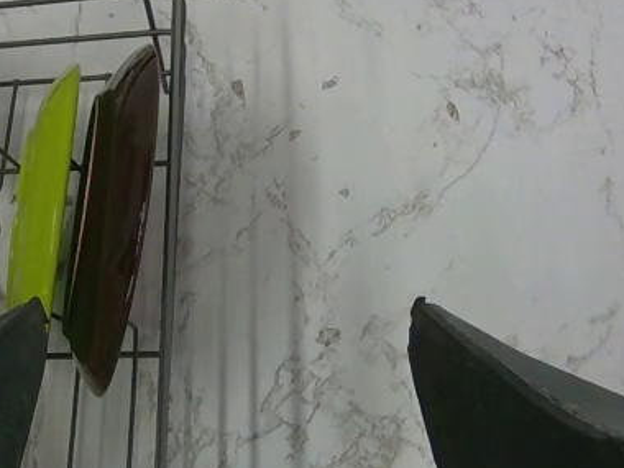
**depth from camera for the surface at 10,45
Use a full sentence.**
From the lens, the surface at 10,45 is about 37.7 cm away.

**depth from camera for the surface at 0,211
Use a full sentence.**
From the lens, the surface at 0,211 is about 37.5 cm away.

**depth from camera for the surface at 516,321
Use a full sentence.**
From the lens, the surface at 516,321 is about 34.4 cm away.

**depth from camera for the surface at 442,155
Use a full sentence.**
From the lens, the surface at 442,155 is about 37.6 cm away.

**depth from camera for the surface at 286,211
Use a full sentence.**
From the lens, the surface at 286,211 is about 36.8 cm away.

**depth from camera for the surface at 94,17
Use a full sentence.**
From the lens, the surface at 94,17 is about 42.1 cm away.

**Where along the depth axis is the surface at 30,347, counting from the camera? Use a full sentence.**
The surface at 30,347 has a depth from the camera of 13.2 cm.

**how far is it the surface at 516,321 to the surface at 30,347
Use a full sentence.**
The real-world distance between the surface at 516,321 and the surface at 30,347 is approximately 26.8 cm.

